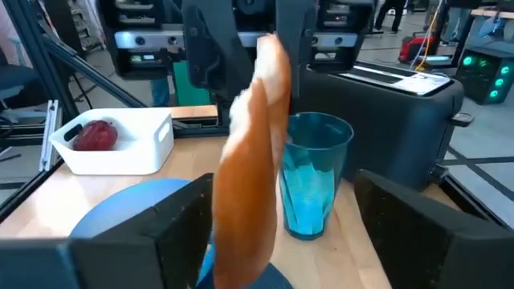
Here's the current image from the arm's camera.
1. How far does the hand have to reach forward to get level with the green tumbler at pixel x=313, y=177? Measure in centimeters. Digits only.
16.4
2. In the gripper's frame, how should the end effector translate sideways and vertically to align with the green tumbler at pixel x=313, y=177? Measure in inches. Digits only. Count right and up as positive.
[+2.1, -3.3]
